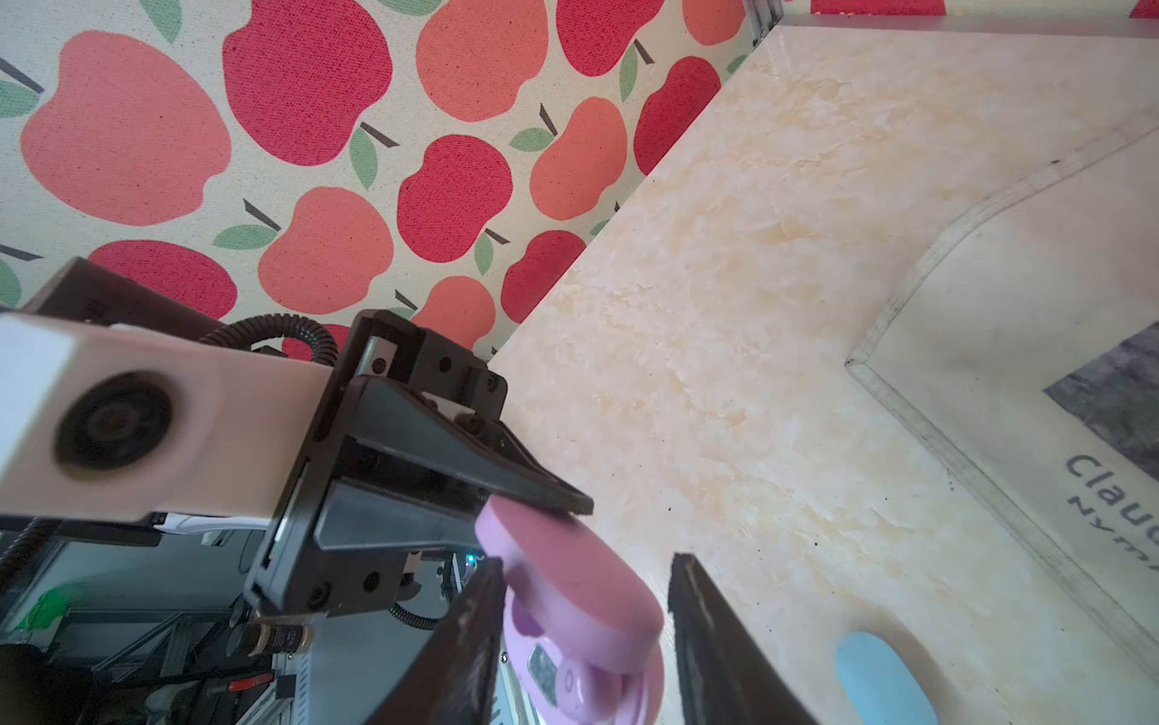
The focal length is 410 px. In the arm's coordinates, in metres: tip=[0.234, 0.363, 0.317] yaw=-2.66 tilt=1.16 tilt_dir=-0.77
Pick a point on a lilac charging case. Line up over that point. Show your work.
Lilac charging case: at (581, 615)
Spot straight below the gripper: (585, 580)
Error right in the image ~ 0.004 m
Error up in the image ~ -0.007 m
Image right, in the arm's axes = (cos(yaw), sin(yaw)) = (cos(-2.66), sin(-2.66)) = (-0.886, -0.463)
Image up, in the arm's axes = (-sin(yaw), cos(yaw)) = (0.463, -0.886)
Move = error right * image right + error up * image up = 0.004 * (-0.886, -0.463) + (-0.007) * (0.463, -0.886) = (-0.007, 0.004) m
New position = tip + move = (0.234, 0.363) + (-0.007, 0.004) = (0.227, 0.367) m
Distance to move = sqrt((-0.007)**2 + 0.004**2) = 0.008 m
Already lined up (within 0.02 m)? 0.008 < 0.02, so yes
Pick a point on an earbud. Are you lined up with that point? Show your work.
Earbud: at (589, 688)
Spot straight below the gripper: (585, 580)
Error right in the image ~ -0.010 m
Error up in the image ~ -0.019 m
Image right, in the arm's axes = (cos(yaw), sin(yaw)) = (cos(-2.66), sin(-2.66)) = (-0.886, -0.463)
Image up, in the arm's axes = (-sin(yaw), cos(yaw)) = (0.463, -0.886)
Move = error right * image right + error up * image up = -0.010 * (-0.886, -0.463) + (-0.019) * (0.463, -0.886) = (0.000, 0.021) m
New position = tip + move = (0.234, 0.363) + (0.000, 0.021) = (0.234, 0.384) m
Distance to move = sqrt(0.000**2 + 0.021**2) = 0.021 m
Lined up (within 0.02 m)? 0.021 >= 0.02, so no
